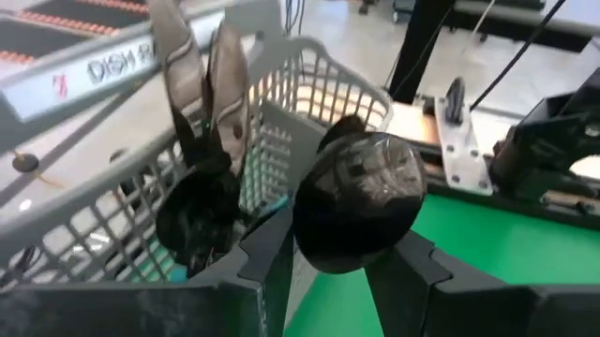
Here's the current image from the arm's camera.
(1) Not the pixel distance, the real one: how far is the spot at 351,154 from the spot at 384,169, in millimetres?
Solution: 9 millimetres
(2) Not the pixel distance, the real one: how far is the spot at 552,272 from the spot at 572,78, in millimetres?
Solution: 2972 millimetres
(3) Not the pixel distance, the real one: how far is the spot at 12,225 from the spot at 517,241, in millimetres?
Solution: 389 millimetres
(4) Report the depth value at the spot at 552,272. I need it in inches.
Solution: 11.5 inches
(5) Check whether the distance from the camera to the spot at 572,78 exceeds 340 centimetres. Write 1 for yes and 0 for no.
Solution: 0
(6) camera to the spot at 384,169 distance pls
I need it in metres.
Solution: 0.074 metres
